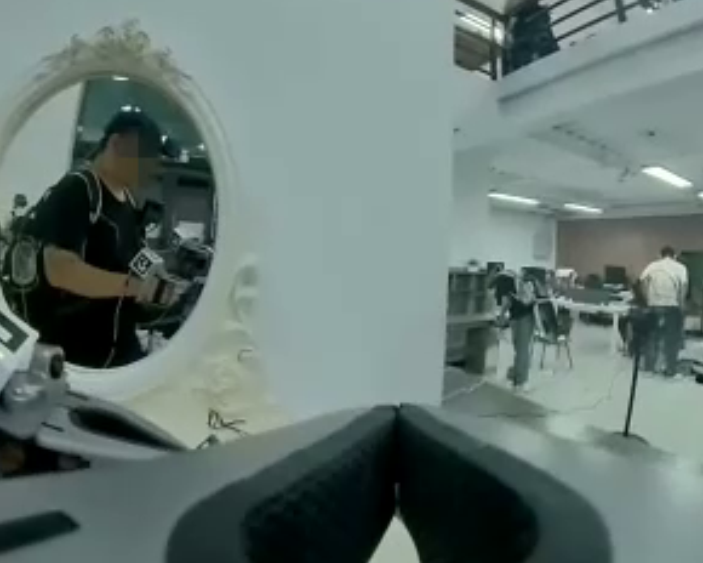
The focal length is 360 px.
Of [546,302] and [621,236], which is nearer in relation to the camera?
[546,302]

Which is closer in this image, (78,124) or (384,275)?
(78,124)

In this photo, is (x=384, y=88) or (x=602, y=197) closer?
(x=384, y=88)

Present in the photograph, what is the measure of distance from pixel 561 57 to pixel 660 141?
1.949 m

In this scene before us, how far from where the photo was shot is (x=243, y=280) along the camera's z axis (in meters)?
0.728

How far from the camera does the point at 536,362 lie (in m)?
4.388

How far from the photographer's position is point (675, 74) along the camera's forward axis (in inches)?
58.29

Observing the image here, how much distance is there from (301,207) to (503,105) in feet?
9.642

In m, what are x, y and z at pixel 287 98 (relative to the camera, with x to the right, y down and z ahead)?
(-0.146, -0.388, 0.727)

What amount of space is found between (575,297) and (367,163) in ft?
17.999

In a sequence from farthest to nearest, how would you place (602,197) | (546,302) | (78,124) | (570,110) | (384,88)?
(602,197) → (546,302) → (570,110) → (384,88) → (78,124)

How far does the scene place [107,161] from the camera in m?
0.651

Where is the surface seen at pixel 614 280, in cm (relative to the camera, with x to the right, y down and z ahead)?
(399.1, 8.1, 477.2)

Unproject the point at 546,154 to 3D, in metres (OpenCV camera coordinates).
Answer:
(2.438, -1.568, 3.997)

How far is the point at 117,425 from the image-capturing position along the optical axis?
9.93 inches

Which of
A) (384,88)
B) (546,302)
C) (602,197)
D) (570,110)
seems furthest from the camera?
(602,197)

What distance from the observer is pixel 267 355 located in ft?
2.524

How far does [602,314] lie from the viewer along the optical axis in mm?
4893

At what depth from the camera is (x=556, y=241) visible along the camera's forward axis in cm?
548.1

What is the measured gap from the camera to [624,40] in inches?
66.72

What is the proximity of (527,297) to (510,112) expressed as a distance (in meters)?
2.021

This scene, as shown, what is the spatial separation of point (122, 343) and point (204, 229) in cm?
28.3

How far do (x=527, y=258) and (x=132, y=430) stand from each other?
560.7 centimetres
